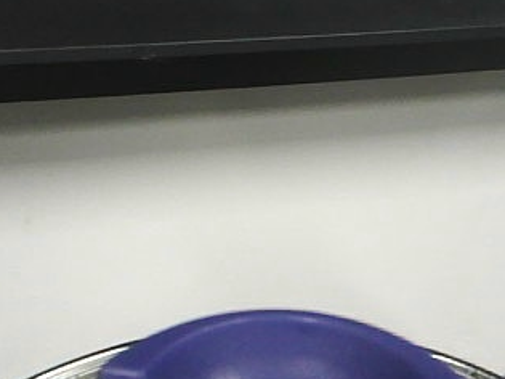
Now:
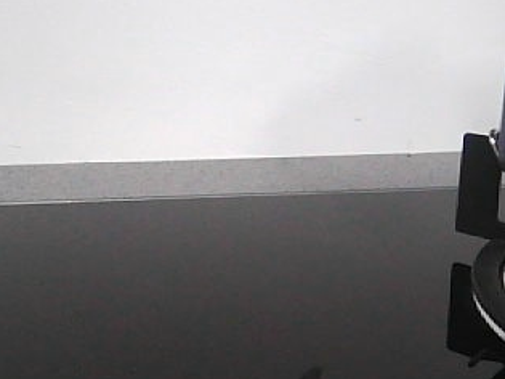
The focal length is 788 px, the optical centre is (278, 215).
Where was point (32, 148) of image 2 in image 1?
out of view
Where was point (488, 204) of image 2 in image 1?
out of view
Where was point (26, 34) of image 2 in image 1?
out of view
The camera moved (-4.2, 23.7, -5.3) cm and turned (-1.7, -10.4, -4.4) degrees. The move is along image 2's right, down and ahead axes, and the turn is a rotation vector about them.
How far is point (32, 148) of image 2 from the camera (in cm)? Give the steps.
In image 1: out of view, so can't triangulate
Depth by eye ≈ 53.8 cm
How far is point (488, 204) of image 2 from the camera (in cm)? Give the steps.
In image 1: out of view, so can't triangulate
Depth by eye ≈ 36.6 cm
